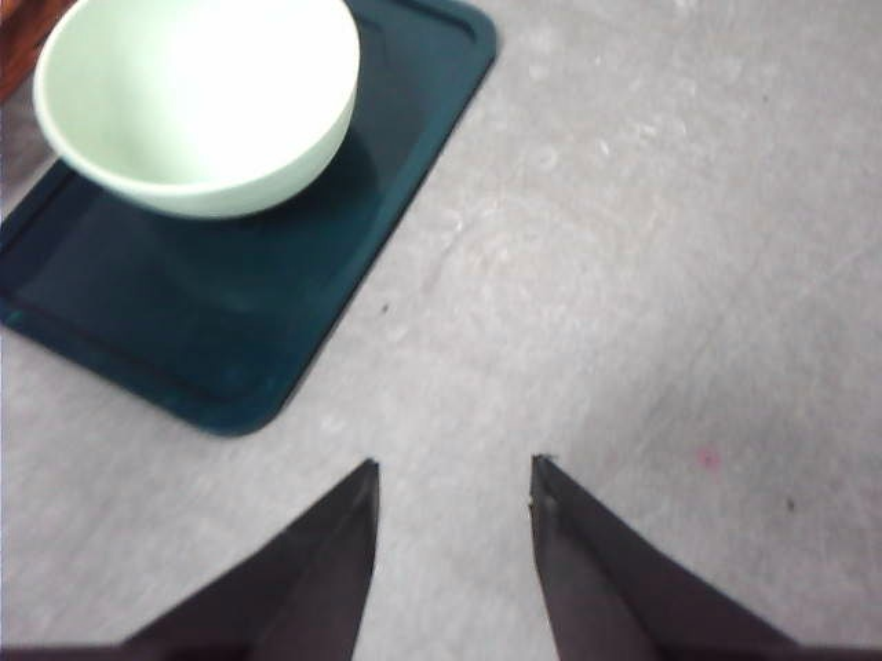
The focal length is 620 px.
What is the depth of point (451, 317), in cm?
29.3
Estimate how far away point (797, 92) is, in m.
0.34
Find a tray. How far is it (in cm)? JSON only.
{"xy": [207, 317], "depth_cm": 28.6}
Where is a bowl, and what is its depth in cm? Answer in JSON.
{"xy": [203, 109], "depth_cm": 31.3}
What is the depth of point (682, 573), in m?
0.08
